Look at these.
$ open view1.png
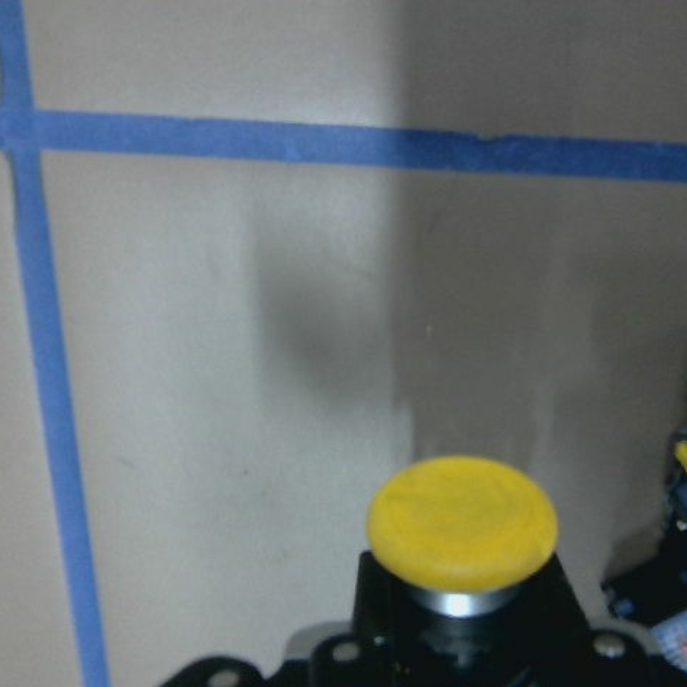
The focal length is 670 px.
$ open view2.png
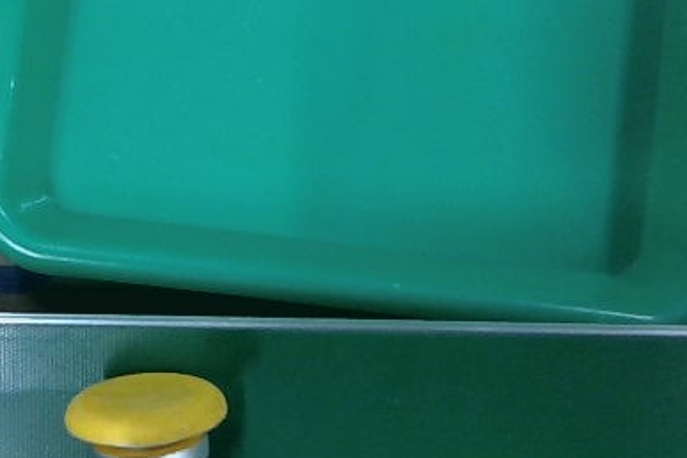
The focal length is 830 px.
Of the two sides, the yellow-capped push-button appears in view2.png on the left.
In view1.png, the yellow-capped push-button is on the right.
